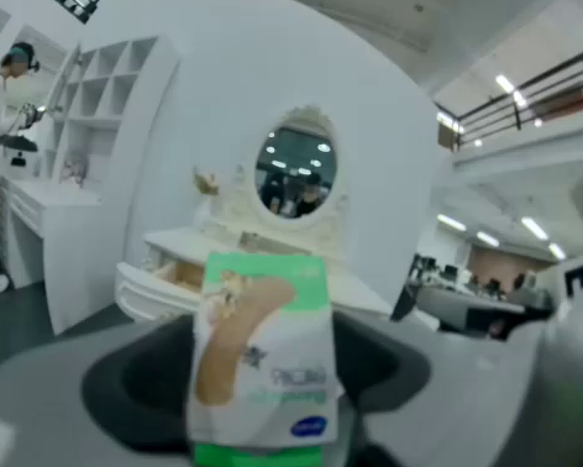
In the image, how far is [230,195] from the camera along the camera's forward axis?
3.099ft

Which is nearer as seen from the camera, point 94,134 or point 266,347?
point 266,347

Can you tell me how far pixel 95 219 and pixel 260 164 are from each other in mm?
989

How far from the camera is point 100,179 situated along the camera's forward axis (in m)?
0.93

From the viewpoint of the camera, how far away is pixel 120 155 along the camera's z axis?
0.73 meters

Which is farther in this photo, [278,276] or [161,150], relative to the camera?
[161,150]

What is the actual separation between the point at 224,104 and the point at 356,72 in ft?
2.81

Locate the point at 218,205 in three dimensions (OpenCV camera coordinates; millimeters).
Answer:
(-401, -153, 961)

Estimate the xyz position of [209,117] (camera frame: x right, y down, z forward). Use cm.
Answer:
(-46.8, -69.1, 91.8)

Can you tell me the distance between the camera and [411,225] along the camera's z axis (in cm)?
108.1

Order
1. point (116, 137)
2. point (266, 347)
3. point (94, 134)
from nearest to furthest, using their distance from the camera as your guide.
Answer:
point (266, 347) → point (116, 137) → point (94, 134)

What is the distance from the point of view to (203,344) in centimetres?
7.6

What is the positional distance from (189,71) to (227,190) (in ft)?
2.97

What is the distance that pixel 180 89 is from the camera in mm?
881

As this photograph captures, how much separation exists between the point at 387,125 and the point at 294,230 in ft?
2.78

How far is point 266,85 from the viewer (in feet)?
3.00

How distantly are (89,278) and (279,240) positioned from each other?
1.16 m

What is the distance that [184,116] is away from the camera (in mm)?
907

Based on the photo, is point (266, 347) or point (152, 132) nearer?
point (266, 347)

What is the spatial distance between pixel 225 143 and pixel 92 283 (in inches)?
46.94

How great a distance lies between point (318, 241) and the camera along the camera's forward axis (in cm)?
100.0

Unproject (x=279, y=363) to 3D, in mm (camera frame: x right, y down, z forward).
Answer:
(-4, 59, 76)

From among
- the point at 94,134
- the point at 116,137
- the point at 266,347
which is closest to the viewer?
the point at 266,347
